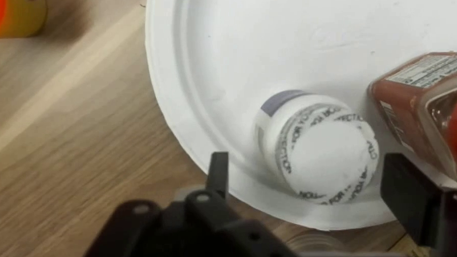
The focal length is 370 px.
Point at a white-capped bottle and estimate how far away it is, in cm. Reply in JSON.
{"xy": [318, 148], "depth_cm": 13.9}
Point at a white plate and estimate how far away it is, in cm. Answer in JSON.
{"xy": [344, 21], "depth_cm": 21.7}
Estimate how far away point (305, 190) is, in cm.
14.3
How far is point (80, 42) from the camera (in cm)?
22.7
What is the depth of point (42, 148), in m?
0.241
